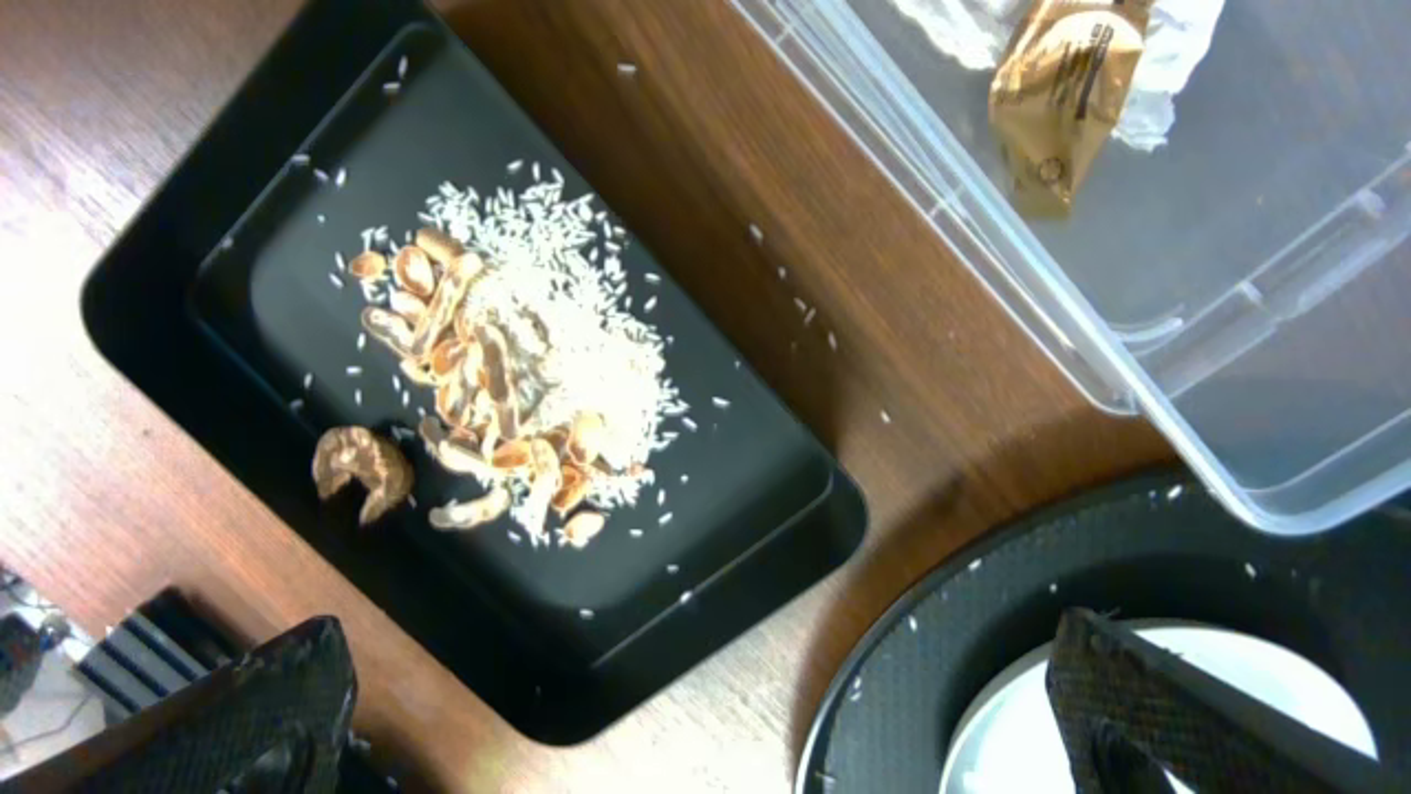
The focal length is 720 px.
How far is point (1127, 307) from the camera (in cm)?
27.6
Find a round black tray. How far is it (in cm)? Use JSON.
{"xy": [1134, 552], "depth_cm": 30.8}
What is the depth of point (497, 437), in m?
0.305
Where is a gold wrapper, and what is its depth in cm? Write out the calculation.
Location: (1061, 87)
Opposite edges: (999, 71), (1116, 117)
Size in pixels = √((1116 - 999)² + (117 - 71)²) = 126 px
True size ≈ 4.0 cm
Distance from the camera = focal length × true size / size in pixels = 720 × 4.0 / 126 = 22.9 cm
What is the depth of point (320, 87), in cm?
26.4
